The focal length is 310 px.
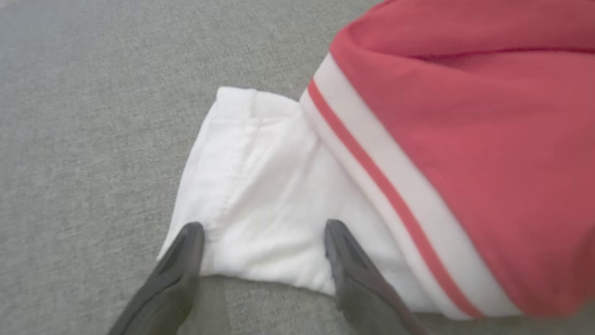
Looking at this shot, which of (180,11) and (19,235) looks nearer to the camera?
(19,235)

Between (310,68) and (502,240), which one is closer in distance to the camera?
(502,240)

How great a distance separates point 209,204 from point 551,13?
107 millimetres

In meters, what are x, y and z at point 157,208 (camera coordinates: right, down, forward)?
(-0.049, 0.014, 0.102)

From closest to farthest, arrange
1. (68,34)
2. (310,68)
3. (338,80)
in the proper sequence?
1. (338,80)
2. (310,68)
3. (68,34)

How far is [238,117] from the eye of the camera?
0.397 feet

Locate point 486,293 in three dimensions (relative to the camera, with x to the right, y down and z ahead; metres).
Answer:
(0.046, 0.030, 0.076)

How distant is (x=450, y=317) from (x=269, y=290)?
0.050 m

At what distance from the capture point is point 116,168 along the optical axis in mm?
111

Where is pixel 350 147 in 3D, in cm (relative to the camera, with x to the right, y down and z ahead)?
(1.6, -0.6, 10.1)

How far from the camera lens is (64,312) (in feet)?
0.261

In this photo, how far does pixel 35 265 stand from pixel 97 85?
9.0cm

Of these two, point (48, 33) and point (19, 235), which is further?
point (48, 33)

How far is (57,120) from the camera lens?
0.126 metres

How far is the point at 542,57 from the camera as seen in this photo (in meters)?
0.091

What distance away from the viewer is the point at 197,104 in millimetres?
134

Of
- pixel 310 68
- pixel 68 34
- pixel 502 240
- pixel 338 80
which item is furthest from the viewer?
pixel 68 34

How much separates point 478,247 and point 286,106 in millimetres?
81

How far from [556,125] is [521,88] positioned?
0.48 inches

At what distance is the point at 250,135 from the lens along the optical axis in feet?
0.381

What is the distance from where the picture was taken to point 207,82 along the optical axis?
0.472 feet

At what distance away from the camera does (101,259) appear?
90 mm
